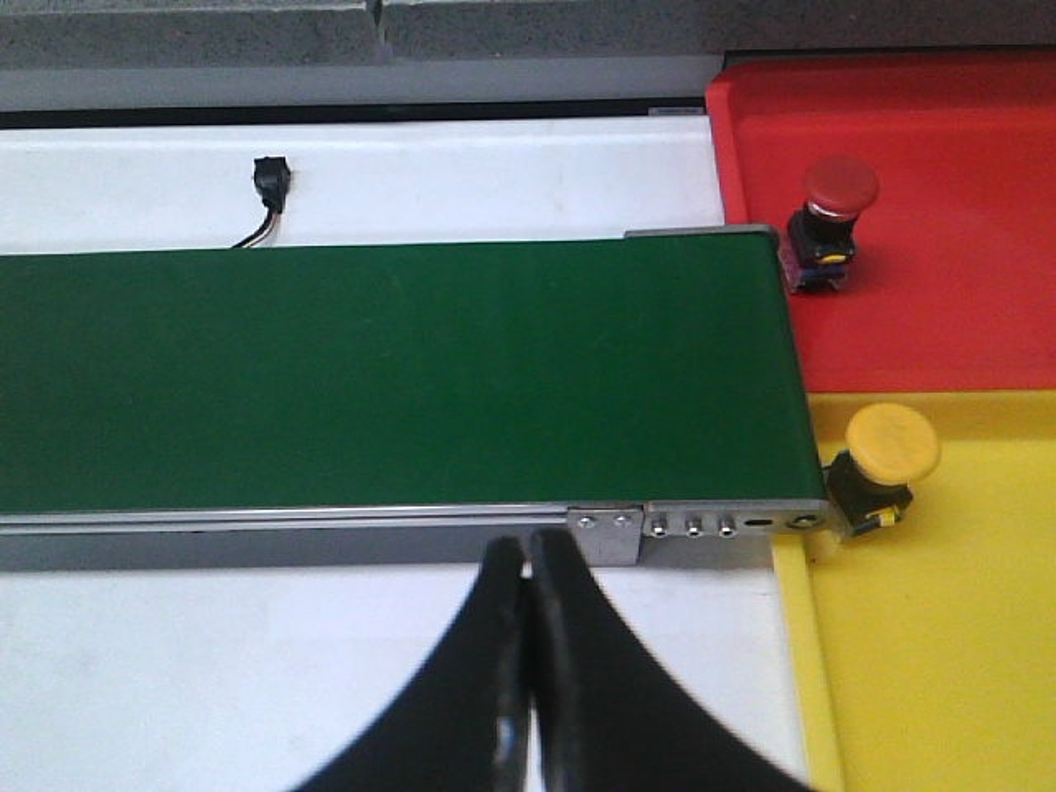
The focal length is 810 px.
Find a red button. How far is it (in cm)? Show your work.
Location: (837, 185)
Edge pixels: (806, 188), (878, 188)
Size in pixels = 878 − 806 = 72 px
Actual size ≈ 3.6 cm
Depth = focal length × actual size ÷ size in pixels = 810 × 3.6 ÷ 72 = 40.5 cm
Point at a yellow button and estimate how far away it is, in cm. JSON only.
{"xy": [890, 444], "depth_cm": 34.3}
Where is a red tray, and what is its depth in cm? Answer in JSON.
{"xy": [941, 281], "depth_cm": 48.1}
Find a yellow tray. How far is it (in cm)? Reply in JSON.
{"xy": [957, 660], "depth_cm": 36.5}
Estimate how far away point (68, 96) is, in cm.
57.9
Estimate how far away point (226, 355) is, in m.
0.394
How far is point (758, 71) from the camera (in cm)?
53.4
